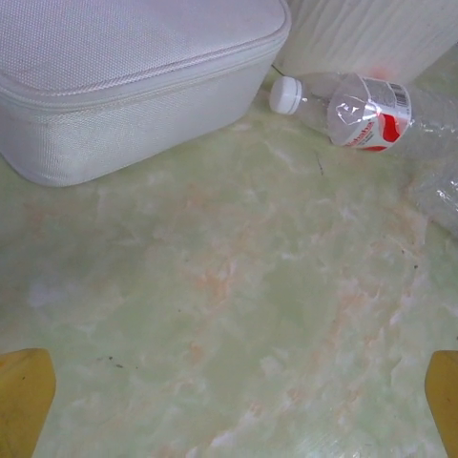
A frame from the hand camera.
Operator: Hit the white box seen at (80,88) sideways toward the farthest side edge of the frame. Which way is that, left or right?
A. left
B. right
Robot: B
Operator: Would nudging the camera rightward bring the white box seen at (80,88) closer to the middle of the view?
A. no
B. yes
Robot: A
